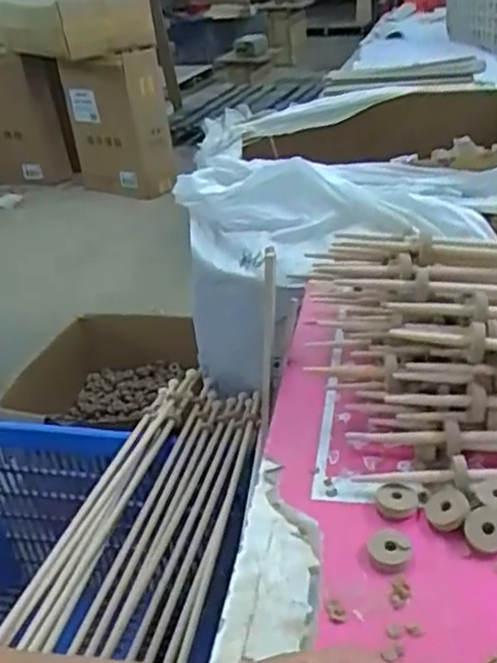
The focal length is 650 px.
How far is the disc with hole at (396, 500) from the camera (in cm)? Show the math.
Opposite edges: (374, 502), (419, 502)
Actual span ≈ 3.8 cm
Apparent span = 419 - 374 = 45 px
Depth = focal length * actual span / apparent span = 650 * 3.8 / 45 = 54.9 cm
